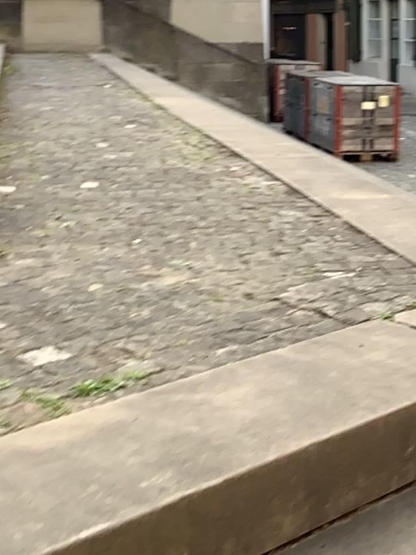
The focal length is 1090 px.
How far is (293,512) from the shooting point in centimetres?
176

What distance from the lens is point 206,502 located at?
1622 mm

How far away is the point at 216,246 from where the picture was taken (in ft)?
9.83

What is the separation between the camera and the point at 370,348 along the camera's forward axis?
7.05 ft

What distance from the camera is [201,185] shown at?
12.7 feet

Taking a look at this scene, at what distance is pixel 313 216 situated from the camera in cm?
339

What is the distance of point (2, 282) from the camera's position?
2.66 meters

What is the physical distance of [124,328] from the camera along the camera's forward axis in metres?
2.35

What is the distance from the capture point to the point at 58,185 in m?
3.83
